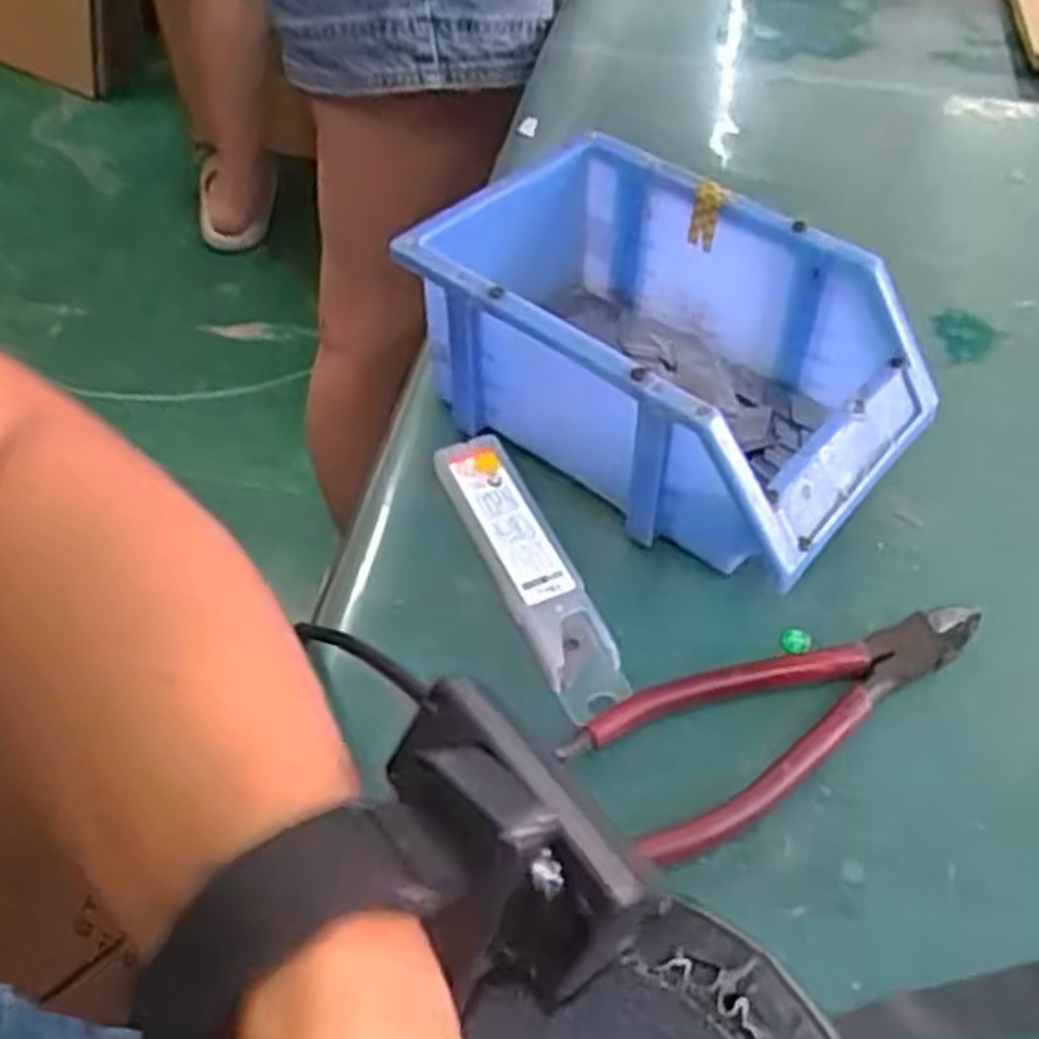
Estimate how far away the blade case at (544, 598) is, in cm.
38.4
